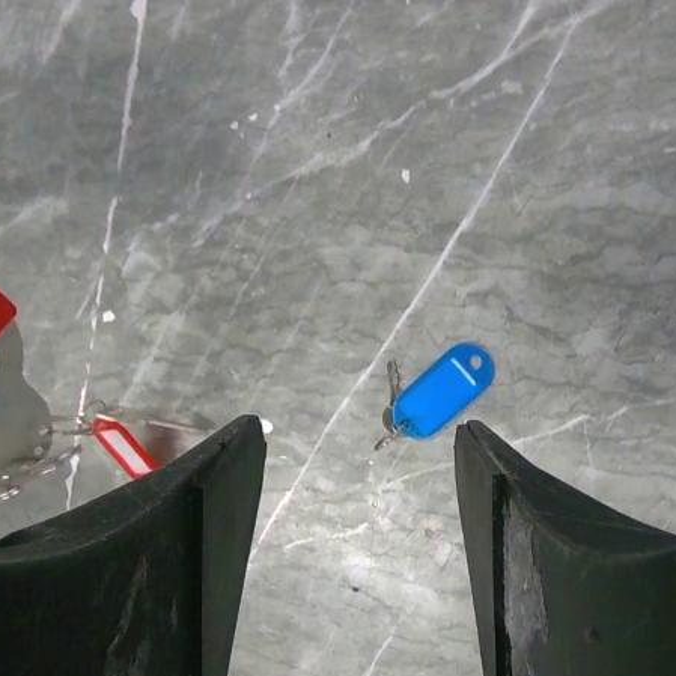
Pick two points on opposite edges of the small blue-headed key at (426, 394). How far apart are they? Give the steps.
True size ≈ 4.6 cm
Endpoints: (388, 405), (493, 376)
Apparent size = √((493 - 388)² + (405 - 376)²) = 109 px
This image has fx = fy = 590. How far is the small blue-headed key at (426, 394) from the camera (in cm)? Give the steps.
Depth = focal length × true size / apparent size = 590 × 4.6 / 109 = 24.9 cm
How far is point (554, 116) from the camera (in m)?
0.23
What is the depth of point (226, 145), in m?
0.29
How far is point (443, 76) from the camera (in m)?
0.25
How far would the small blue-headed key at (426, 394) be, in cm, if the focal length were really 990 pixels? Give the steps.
Depth = focal length × true size / apparent size = 990 × 4.6 / 109 = 41.8 cm
